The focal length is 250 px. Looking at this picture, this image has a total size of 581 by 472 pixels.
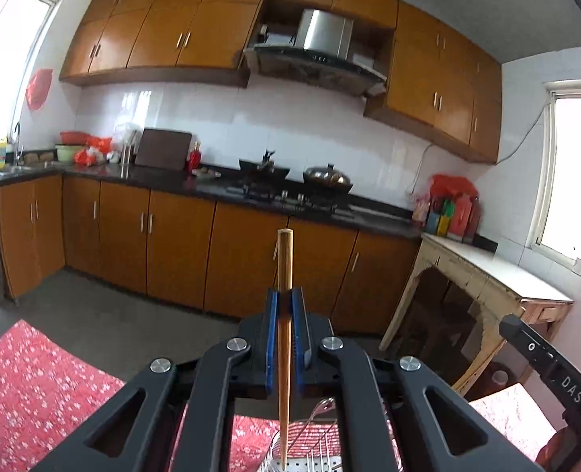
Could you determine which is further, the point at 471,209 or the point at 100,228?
the point at 471,209

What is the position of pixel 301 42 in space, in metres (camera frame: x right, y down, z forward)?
(0.078, -1.193, 1.190)

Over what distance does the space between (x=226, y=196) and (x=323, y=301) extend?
0.797 meters

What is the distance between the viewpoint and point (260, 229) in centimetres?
124.7

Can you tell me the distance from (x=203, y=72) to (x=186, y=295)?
1.387m

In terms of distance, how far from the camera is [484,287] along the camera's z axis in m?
0.735

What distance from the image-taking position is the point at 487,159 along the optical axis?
1.433 metres

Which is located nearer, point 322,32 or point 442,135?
point 322,32

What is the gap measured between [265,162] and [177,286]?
0.870m

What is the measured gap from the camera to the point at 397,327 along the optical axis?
137.4cm

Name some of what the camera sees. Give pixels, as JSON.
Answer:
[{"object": "cream side table", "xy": [498, 278]}, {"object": "red floral tablecloth", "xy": [33, 382]}, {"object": "steel wire utensil basket", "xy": [305, 468]}, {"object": "wooden chopstick", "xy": [285, 278]}]

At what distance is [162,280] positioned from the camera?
51.27 inches

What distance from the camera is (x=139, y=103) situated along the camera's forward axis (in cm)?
148.8

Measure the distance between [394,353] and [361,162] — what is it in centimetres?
134.2

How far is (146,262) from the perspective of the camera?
4.137 feet

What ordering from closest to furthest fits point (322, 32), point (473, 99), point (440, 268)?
1. point (440, 268)
2. point (322, 32)
3. point (473, 99)

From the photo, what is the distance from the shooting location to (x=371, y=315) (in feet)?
4.798

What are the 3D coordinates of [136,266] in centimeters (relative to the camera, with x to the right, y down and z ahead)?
(-91.5, 18.5, 126.5)
